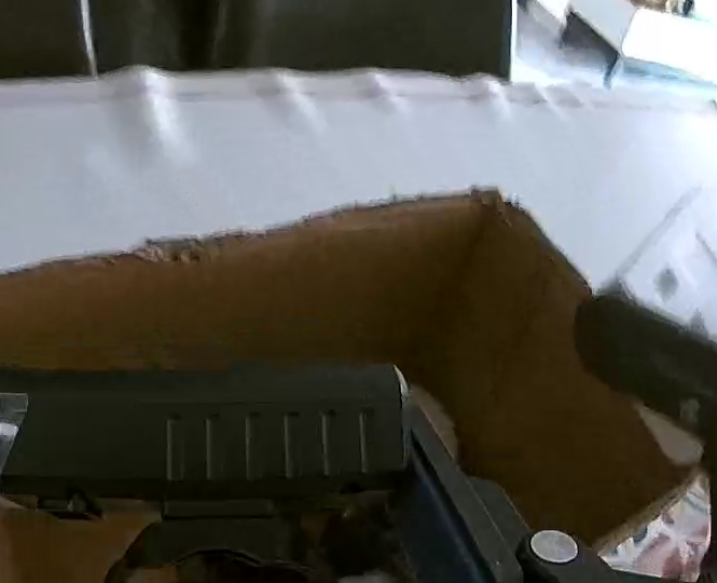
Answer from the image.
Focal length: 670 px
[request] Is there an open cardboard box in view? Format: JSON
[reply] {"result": true}
